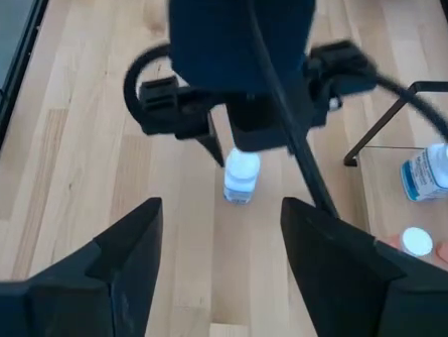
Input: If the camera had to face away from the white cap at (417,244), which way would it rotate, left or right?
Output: Left
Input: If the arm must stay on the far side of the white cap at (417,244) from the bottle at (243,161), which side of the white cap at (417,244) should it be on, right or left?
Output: Right
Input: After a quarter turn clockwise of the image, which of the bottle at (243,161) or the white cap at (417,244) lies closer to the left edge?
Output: The white cap
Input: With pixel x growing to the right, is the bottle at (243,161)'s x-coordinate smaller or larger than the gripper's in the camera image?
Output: Larger
